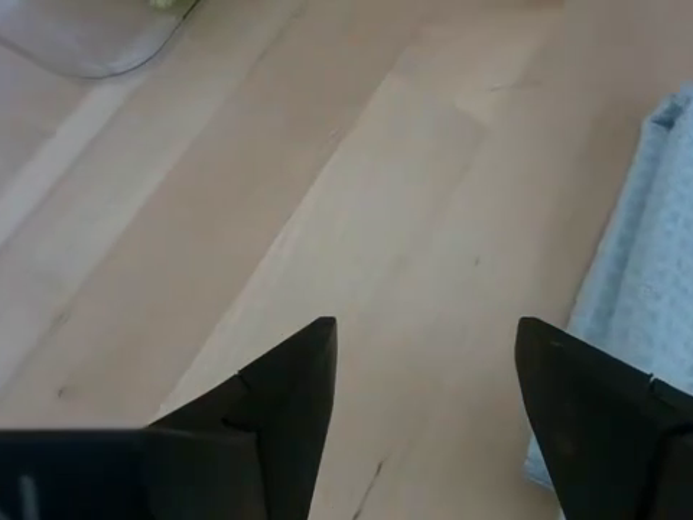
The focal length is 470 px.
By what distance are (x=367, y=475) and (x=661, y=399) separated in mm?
112

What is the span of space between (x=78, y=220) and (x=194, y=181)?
0.043 metres

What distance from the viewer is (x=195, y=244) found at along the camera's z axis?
17.4cm

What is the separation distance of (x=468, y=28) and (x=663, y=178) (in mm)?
100

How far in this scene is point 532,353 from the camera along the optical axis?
91 millimetres

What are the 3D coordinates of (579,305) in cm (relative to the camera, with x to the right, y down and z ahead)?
(8.6, 1.7, 16.6)

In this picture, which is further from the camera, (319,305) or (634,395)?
(319,305)

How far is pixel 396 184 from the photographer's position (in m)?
0.179

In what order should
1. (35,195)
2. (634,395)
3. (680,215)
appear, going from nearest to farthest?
(634,395), (680,215), (35,195)

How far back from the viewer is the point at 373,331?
6.53 inches

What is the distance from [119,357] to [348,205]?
0.096 m

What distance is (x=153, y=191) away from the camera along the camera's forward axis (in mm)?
179

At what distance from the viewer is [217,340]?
0.166 m

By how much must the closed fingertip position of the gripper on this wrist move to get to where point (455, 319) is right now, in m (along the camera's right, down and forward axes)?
(0.021, 0.002, 0.058)

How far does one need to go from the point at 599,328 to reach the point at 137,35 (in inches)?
8.33

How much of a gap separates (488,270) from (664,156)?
0.261 feet

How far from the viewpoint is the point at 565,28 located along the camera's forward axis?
19.5 cm

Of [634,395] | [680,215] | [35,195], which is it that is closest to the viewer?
[634,395]

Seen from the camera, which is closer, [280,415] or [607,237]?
[280,415]

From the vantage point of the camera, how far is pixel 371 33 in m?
0.195

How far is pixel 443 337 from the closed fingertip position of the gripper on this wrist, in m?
0.059

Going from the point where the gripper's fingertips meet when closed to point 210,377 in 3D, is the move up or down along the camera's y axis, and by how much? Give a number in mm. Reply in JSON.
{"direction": "down", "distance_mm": 20}

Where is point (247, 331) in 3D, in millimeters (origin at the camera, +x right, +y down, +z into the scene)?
(-34, 25, 167)

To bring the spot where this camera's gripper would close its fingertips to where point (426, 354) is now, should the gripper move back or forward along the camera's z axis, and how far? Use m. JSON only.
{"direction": "forward", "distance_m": 0.055}

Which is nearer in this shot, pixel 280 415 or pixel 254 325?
pixel 280 415

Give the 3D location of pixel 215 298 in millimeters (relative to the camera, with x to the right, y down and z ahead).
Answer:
(-46, 14, 170)

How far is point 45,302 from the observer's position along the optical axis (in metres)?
0.170
